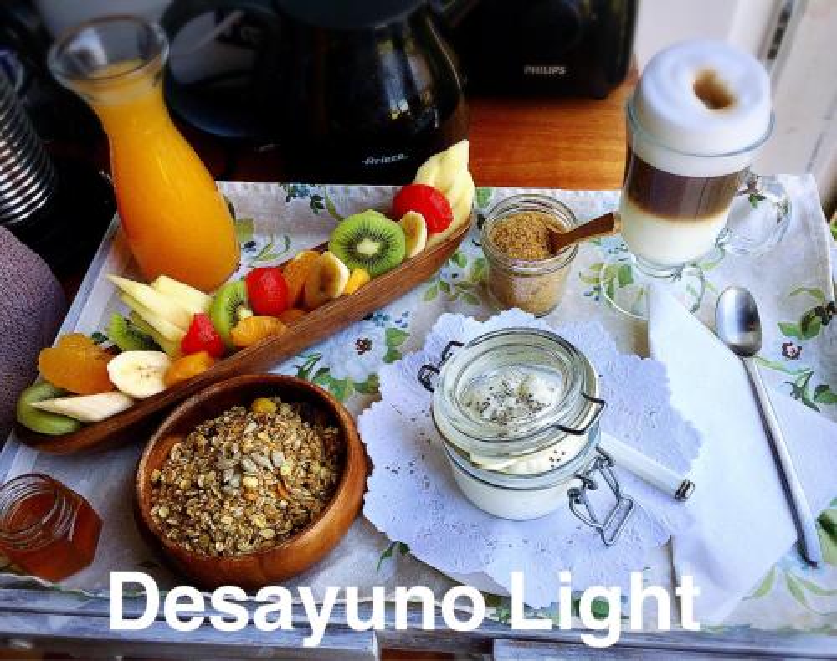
Prompt: I'm trying to tell which is farther from the camera, the surface at (603, 178) or the fruit platter.
Response: surface at (603, 178)

Prompt: What distance separates the lace doily from the camera? I need it in millimeters. Just the number.
Response: 760

Prompt: What's the length of the vector from the orange juice bottle at (149, 151) to the tall glass mug at (692, 173)? I need it in millimeters. Just the number.
Response: 338

Prompt: Estimate the true distance between the metal spoon at (745, 347) and the lace doily at (526, 544). I need it in millimeters. Just the number.
Response: 196

Prompt: Between the fruit platter at (238, 315) and the wooden tray at (253, 353), how far is it? I need it in millimeters. Just the number.
Response: 31

